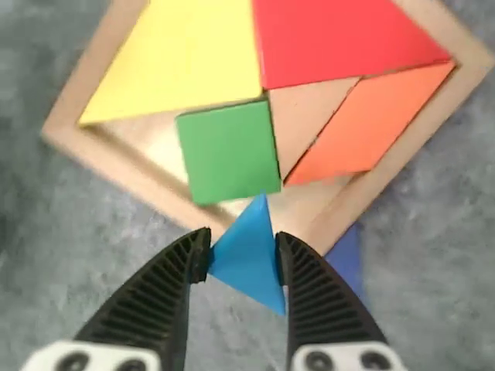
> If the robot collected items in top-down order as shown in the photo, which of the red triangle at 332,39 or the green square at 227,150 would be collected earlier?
The red triangle.
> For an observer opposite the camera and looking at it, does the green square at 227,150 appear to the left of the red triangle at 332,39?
No.
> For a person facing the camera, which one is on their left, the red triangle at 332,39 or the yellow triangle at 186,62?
The red triangle.
